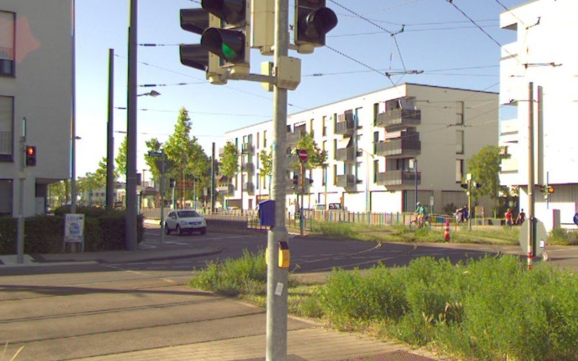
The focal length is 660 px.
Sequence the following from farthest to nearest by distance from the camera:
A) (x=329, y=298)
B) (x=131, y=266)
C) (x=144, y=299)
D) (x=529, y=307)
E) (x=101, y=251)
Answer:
(x=101, y=251) > (x=131, y=266) > (x=144, y=299) > (x=329, y=298) > (x=529, y=307)

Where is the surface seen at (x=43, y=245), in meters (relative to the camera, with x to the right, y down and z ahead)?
(-7.80, 1.98, 20.88)

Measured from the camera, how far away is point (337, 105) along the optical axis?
76056 millimetres

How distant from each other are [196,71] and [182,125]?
50467mm

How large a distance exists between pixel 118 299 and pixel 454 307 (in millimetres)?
5098

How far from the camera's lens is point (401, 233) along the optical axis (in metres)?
29.2

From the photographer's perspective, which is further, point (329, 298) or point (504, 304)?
point (329, 298)

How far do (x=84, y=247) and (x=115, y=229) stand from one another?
8.22 feet

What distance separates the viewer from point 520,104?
49.9m

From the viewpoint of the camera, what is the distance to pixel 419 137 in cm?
6588

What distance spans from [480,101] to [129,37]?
52366mm

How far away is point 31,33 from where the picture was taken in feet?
78.5

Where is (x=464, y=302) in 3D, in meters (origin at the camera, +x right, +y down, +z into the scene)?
(1.82, 1.22, 6.81)

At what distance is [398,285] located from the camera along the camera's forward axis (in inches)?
301

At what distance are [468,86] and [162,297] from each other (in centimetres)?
6328

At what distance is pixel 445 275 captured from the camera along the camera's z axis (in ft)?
27.6

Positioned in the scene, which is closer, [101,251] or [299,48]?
[299,48]

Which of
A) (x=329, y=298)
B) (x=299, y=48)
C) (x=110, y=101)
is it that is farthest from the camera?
(x=110, y=101)

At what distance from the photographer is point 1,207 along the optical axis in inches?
926

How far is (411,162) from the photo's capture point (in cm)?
6567

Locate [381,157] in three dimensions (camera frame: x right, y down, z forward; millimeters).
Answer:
(9572, -2287, 67958)

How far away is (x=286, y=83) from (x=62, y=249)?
56.1 feet

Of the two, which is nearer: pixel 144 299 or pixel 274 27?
pixel 274 27
